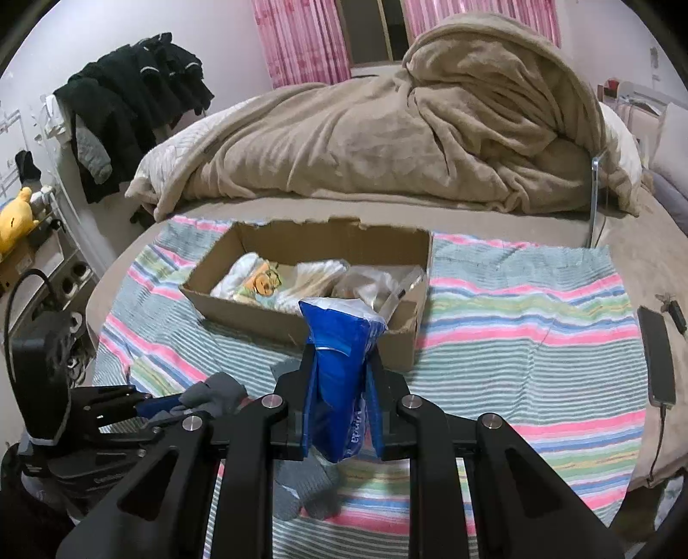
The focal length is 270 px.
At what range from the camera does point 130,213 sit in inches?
53.48

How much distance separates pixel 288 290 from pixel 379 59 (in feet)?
9.615

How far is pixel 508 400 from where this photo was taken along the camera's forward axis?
0.557 ft

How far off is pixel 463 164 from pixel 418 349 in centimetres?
34.3

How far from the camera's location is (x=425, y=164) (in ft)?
1.379

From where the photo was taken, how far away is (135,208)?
139.0cm

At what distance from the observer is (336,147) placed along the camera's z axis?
1.542 ft

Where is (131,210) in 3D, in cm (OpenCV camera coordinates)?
(-144.3, -50.0, 136.7)

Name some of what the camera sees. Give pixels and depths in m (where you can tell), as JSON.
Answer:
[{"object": "striped towel", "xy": [516, 310], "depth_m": 0.227}, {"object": "tan blanket", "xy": [430, 142], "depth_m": 0.410}, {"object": "small pack", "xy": [262, 282], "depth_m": 0.273}, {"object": "packet", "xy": [339, 387], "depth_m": 0.099}, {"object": "dark phone", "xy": [655, 357]}, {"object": "cardboard box", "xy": [300, 323]}]

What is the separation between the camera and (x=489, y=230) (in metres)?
0.389

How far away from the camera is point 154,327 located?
34.3 centimetres

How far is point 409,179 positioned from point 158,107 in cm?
159.5

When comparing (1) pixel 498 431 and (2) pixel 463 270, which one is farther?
(2) pixel 463 270

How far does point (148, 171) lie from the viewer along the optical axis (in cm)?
59.2

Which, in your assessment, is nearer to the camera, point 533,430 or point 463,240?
point 533,430

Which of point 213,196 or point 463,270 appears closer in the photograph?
point 463,270

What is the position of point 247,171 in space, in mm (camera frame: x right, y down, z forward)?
(-215, -258, 554)

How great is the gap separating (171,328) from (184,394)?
139 millimetres
